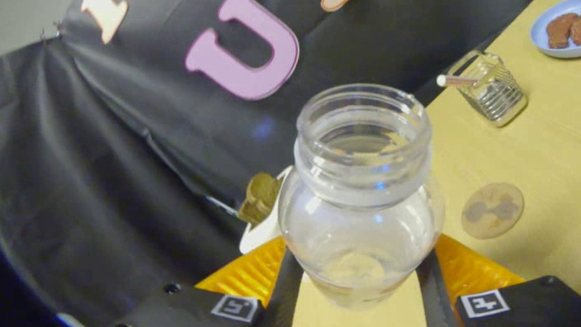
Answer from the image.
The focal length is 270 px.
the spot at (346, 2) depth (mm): 530
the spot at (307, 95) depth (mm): 670
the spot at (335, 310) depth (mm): 343
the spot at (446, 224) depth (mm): 294
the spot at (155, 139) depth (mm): 771
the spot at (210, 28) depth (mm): 617
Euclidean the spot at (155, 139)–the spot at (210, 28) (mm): 406
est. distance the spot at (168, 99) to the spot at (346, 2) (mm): 579
